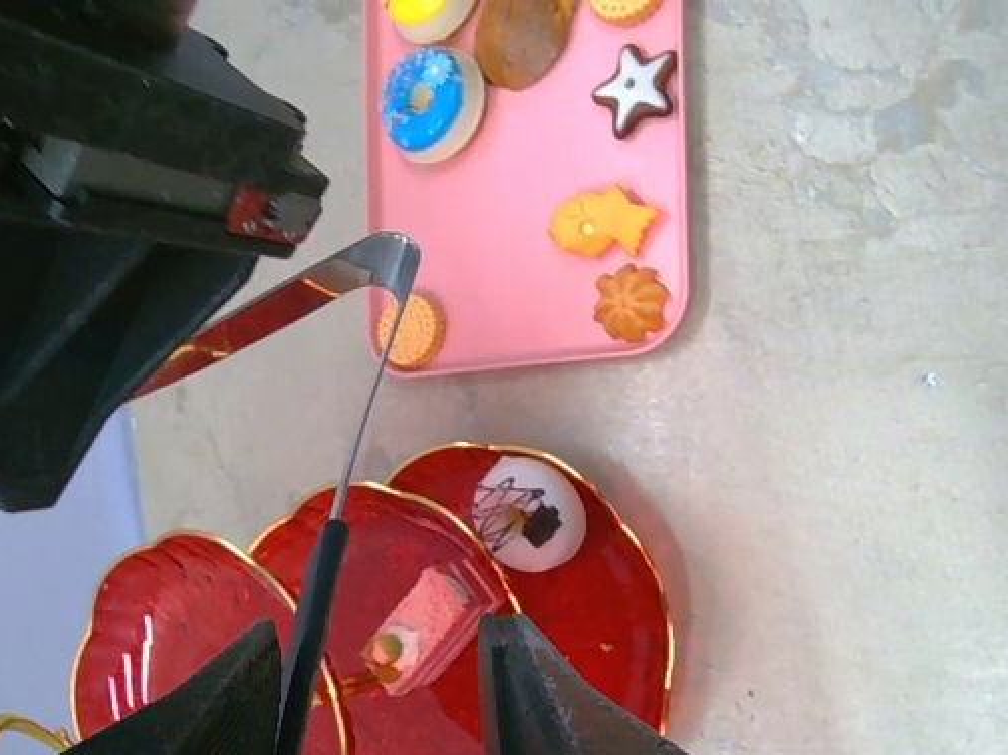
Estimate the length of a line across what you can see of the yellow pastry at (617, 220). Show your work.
Actual span ~ 5.9 cm
Edges: (551, 220), (653, 220)
Span in the image = 653 - 551 = 102 px
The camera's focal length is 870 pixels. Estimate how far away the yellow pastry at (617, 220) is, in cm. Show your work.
Depth = focal length * actual span / span in the image = 870 * 5.9 / 102 = 50.3 cm
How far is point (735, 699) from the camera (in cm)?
45.7
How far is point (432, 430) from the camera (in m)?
0.57
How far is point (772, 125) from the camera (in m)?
0.44
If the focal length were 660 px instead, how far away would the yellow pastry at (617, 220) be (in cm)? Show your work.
Depth = focal length * actual span / span in the image = 660 * 5.9 / 102 = 38.2 cm
